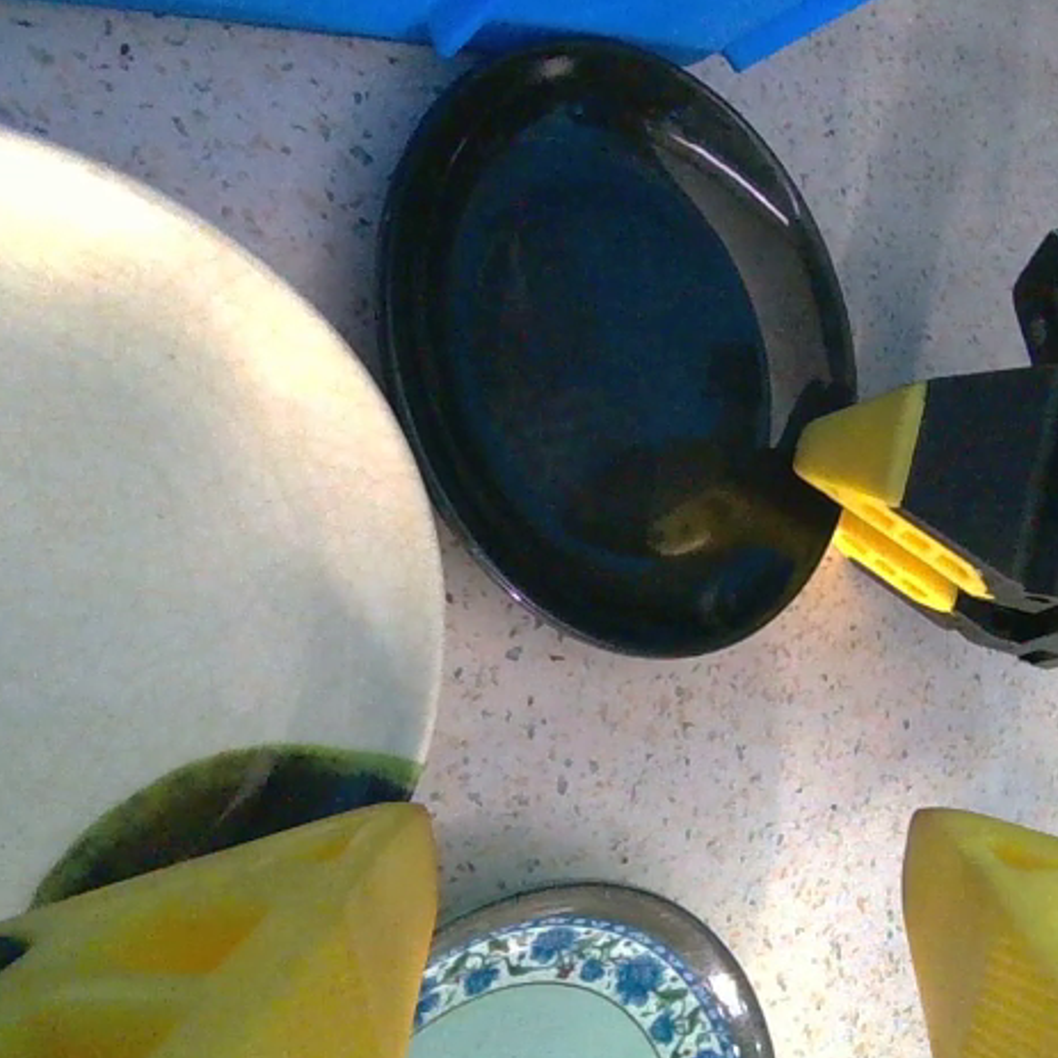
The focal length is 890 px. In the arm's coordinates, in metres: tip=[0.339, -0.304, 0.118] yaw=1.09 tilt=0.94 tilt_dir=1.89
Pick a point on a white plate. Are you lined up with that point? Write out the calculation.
White plate: at (131, 506)
Spot straight below the gripper: (311, 769)
Error right in the image ≈ -0.031 m
Error up in the image ≈ 0.047 m
Image right, in the arm's axes = (cos(yaw), sin(yaw)) = (cos(1.09), sin(1.09)) = (0.462, 0.887)
Image up, in the arm's axes = (-sin(yaw), cos(yaw)) = (-0.887, 0.462)
Move = error right · image right + error up · image up = -0.031 · (0.462, 0.887) + 0.047 · (-0.887, 0.462) = (-0.056, -0.006) m
New position = tip + move = (0.339, -0.304) + (-0.056, -0.006) = (0.283, -0.310) m
Length of the move = √((-0.056)² + (-0.006)²) = 0.056 m
Lined up (within 0.02 m)? 0.056 ≥ 0.02, so no
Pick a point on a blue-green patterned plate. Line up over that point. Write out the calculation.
Blue-green patterned plate: at (588, 999)
Spot straight below the gripper: (311, 769)
Error right in the image ≈ 0.071 m
Error up in the image ≈ -0.058 m
Image right, in the arm's axes = (cos(yaw), sin(yaw)) = (cos(1.09), sin(1.09)) = (0.462, 0.887)
Image up, in the arm's axes = (-sin(yaw), cos(yaw)) = (-0.887, 0.462)
Move = error right · image right + error up · image up = 0.071 · (0.462, 0.887) + (-0.058) · (-0.887, 0.462) = (0.084, 0.036) m
New position = tip + move = (0.339, -0.304) + (0.084, 0.036) = (0.423, -0.268) m
Length of the move = √(0.084² + 0.036²) = 0.091 m
Already lined up (within 0.02 m)? 0.091 ≥ 0.02, so no
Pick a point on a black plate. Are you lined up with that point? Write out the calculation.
Black plate: at (588, 325)
Spot straight below the gripper: (311, 769)
Error right in the image ≈ 0.063 m
Error up in the image ≈ 0.102 m
Image right, in the arm's axes = (cos(yaw), sin(yaw)) = (cos(1.09), sin(1.09)) = (0.462, 0.887)
Image up, in the arm's axes = (-sin(yaw), cos(yaw)) = (-0.887, 0.462)
Move = error right · image right + error up · image up = 0.063 · (0.462, 0.887) + 0.102 · (-0.887, 0.462) = (-0.061, 0.103) m
New position = tip + move = (0.339, -0.304) + (-0.061, 0.103) = (0.278, -0.201) m
Length of the move = √((-0.061)² + 0.103²) = 0.120 m
Lined up (within 0.02 m)? 0.120 ≥ 0.02, so no
